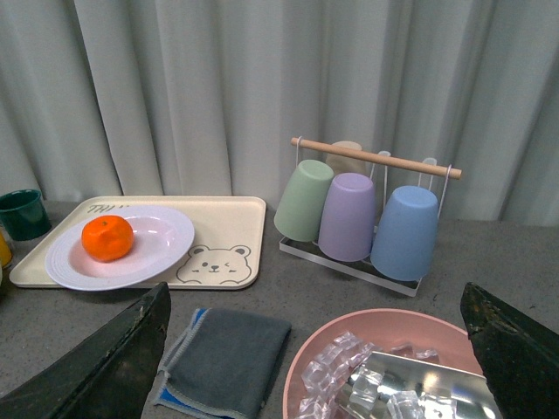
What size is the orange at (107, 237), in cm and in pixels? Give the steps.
Physical size: about 7.5 cm
Edges: (107, 215), (107, 261)
Size in the image = 261 - 215 = 46 px
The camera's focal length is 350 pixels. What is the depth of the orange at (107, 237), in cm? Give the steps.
Depth = focal length * physical size / size in the image = 350 * 7.5 / 46 = 57.1 cm
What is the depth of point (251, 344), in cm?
40.6
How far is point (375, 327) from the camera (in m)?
0.345
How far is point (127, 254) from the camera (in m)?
0.581
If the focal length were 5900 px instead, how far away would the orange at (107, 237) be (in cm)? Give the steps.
Depth = focal length * physical size / size in the image = 5900 * 7.5 / 46 = 962.0 cm
